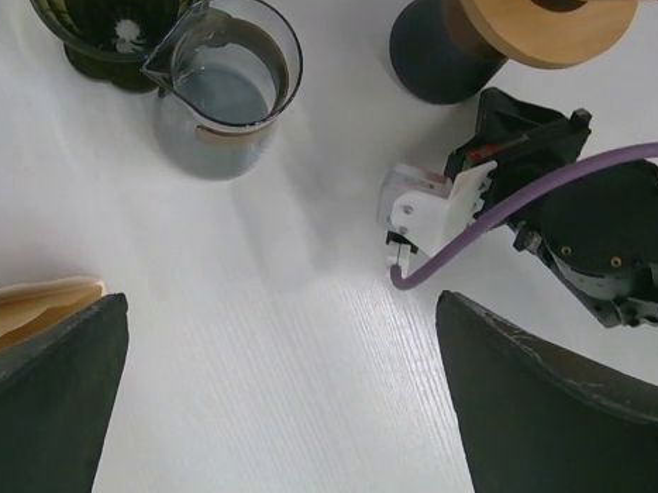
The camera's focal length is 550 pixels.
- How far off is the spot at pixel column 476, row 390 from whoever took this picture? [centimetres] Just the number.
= 12.2
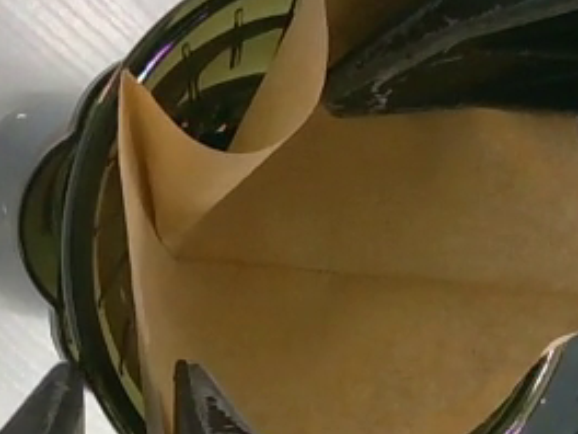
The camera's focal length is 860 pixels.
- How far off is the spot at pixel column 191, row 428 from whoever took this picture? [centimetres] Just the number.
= 11.0
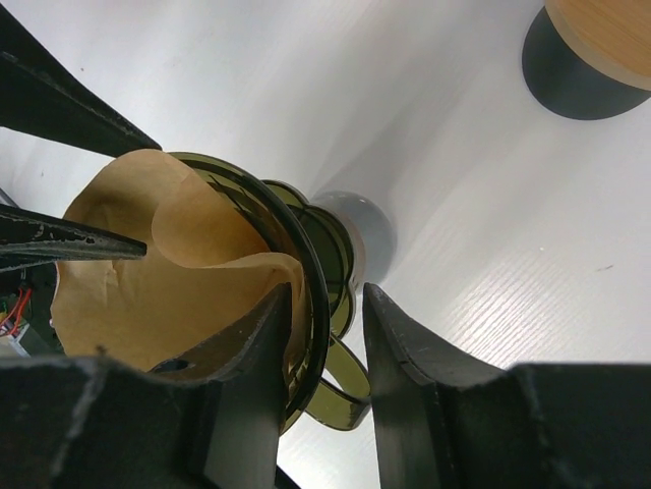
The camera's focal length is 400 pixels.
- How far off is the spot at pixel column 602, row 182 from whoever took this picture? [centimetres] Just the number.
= 26.9
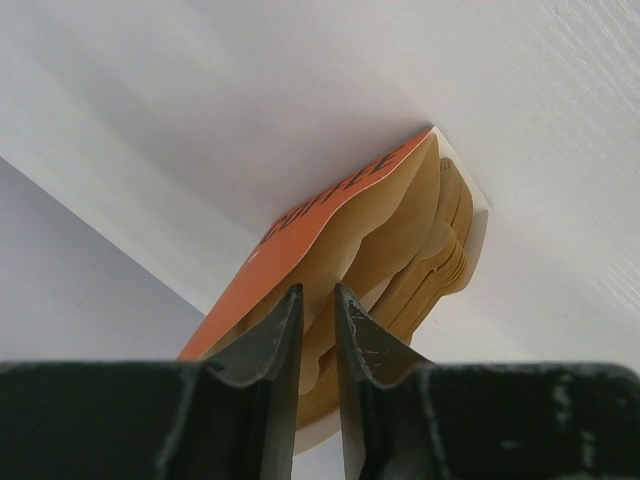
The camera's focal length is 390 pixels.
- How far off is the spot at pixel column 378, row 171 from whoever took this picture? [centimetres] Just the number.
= 16.7
